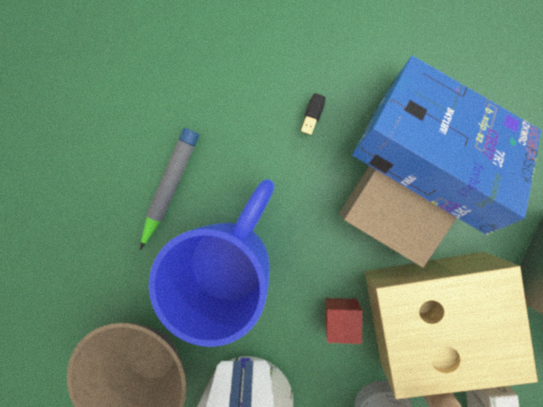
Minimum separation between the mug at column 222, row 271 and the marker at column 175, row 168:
0.031 m
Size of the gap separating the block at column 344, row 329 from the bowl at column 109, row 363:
0.107 m
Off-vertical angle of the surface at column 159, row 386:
31 deg
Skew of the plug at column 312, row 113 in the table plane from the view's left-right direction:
70 deg
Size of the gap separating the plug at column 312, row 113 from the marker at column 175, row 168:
0.082 m
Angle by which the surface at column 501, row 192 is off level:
33 deg
